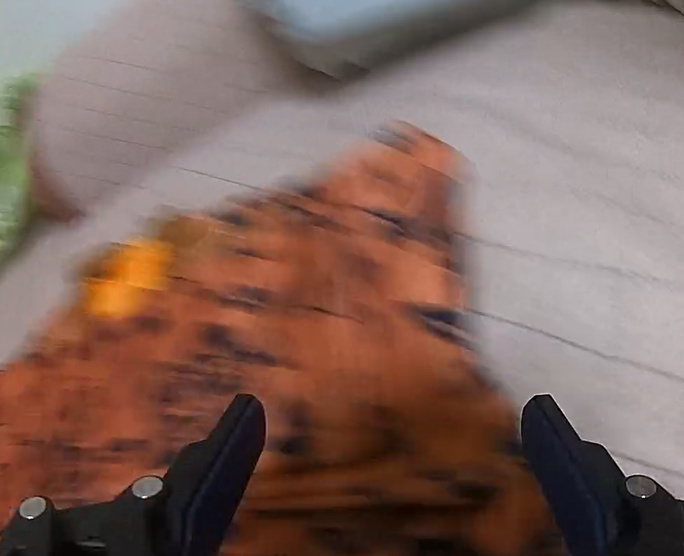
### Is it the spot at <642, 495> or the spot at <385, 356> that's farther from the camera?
The spot at <385, 356>

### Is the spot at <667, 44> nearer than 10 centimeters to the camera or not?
No

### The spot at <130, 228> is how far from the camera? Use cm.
40.8 centimeters

